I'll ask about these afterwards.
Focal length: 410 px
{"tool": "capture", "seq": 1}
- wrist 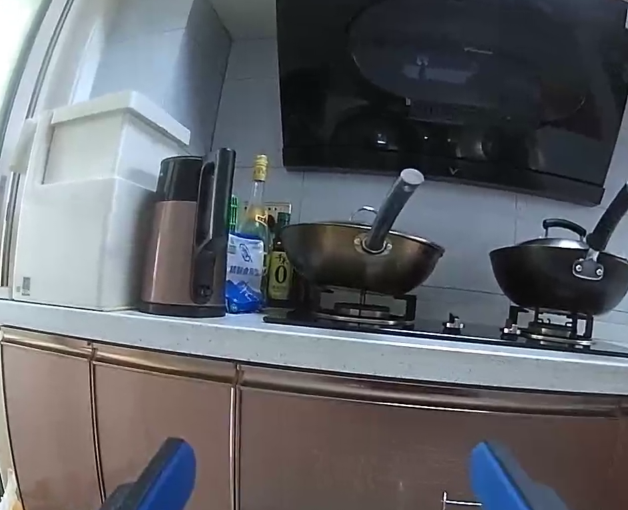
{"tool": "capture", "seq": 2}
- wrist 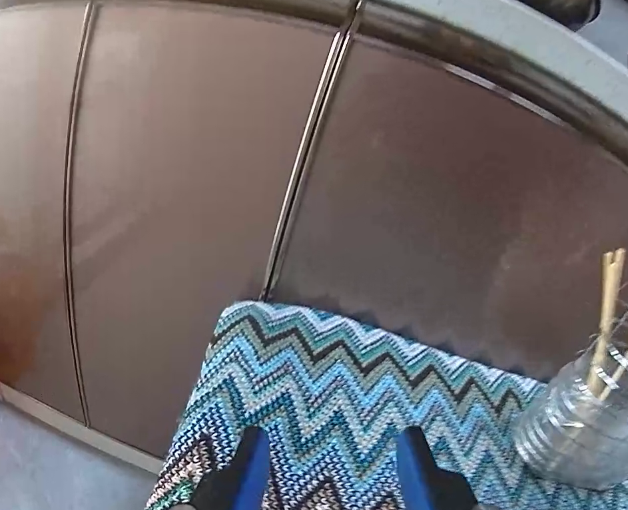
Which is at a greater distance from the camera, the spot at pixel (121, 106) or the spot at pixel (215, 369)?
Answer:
spot at pixel (121, 106)
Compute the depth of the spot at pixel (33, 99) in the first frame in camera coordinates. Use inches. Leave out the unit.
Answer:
33.5
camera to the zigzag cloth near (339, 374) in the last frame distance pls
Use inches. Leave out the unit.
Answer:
12.9
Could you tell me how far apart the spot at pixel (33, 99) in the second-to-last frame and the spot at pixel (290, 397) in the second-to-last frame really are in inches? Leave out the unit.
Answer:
39.8
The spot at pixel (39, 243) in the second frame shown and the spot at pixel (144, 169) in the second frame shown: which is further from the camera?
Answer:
spot at pixel (39, 243) in the second frame shown
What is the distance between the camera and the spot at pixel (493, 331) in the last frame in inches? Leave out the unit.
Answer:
15.5
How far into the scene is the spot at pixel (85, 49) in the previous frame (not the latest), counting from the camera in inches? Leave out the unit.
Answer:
33.8
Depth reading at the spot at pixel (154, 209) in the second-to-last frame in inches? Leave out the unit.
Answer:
25.1
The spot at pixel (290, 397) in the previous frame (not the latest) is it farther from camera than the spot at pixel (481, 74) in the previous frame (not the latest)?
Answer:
nope
